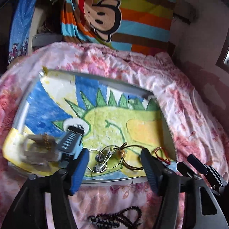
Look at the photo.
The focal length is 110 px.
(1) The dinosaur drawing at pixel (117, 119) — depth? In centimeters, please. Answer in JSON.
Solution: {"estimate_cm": 26.2}
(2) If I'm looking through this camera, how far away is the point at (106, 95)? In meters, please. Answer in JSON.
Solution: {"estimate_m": 0.292}
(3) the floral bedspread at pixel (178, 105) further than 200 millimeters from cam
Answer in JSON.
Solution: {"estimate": true}
